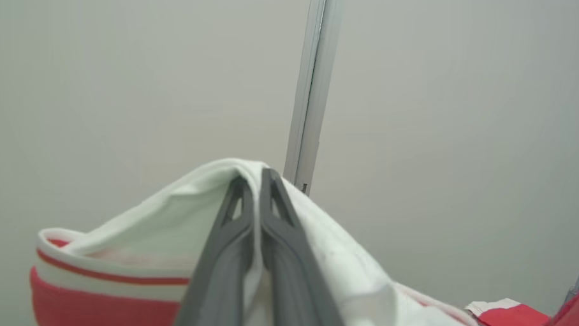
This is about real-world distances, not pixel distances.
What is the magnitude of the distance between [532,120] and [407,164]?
416 mm

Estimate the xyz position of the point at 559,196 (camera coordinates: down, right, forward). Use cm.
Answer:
(10.4, 83.3, 100.9)

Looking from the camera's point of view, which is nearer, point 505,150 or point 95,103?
point 95,103

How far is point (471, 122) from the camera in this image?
2.713 feet

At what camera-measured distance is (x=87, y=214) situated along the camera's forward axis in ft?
1.853

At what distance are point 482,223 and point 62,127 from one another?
105.3 cm

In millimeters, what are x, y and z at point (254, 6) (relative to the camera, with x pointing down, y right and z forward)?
(-302, -68, 588)

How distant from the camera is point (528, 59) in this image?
0.849m

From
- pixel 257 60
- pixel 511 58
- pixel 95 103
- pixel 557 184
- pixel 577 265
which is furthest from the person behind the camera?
pixel 577 265

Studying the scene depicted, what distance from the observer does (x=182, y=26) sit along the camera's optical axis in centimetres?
55.3

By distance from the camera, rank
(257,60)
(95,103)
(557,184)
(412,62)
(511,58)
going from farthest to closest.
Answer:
(557,184), (511,58), (412,62), (257,60), (95,103)

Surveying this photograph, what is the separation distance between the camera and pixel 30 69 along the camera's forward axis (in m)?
0.484

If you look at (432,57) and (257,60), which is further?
(432,57)

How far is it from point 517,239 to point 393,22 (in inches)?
30.06

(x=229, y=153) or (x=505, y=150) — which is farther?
(x=505, y=150)

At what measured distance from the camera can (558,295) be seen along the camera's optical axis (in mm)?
1131

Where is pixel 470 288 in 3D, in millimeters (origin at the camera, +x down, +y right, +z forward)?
(371, 534, 960)

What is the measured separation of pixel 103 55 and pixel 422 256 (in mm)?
887

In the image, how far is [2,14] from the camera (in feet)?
1.488

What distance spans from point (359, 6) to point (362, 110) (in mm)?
218

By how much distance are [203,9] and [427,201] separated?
27.44 inches

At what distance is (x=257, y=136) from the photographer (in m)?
0.647

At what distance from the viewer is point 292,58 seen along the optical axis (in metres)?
0.635
